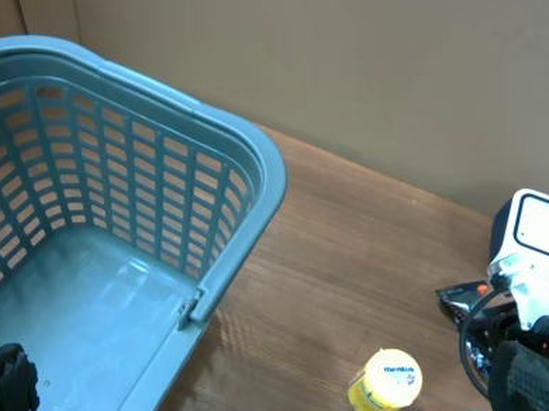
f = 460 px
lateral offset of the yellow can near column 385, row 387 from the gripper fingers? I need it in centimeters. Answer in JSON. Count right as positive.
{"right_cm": 12.4}
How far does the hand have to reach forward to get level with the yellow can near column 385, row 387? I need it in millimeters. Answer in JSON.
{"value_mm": 262}
